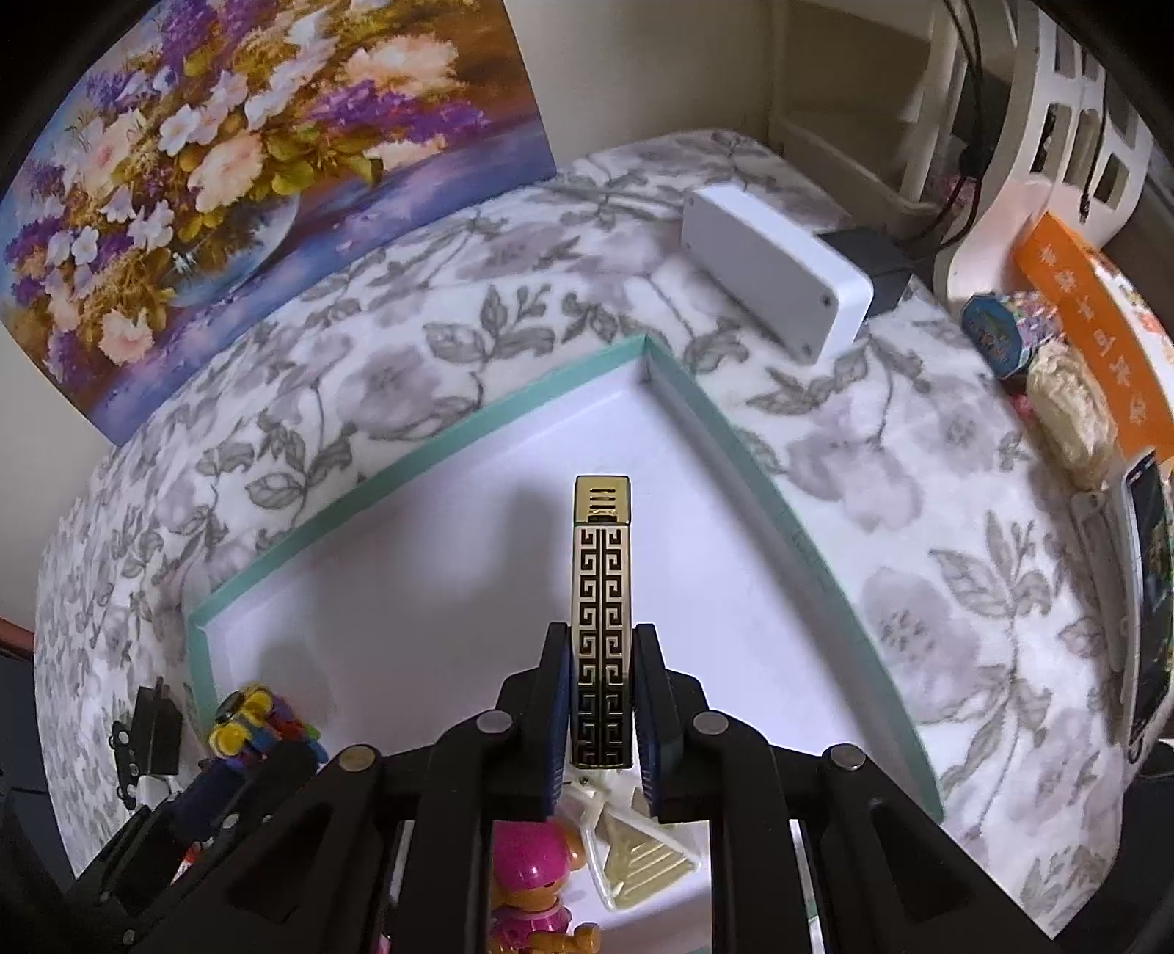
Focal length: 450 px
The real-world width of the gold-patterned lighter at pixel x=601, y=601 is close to 1.5 centimeters.
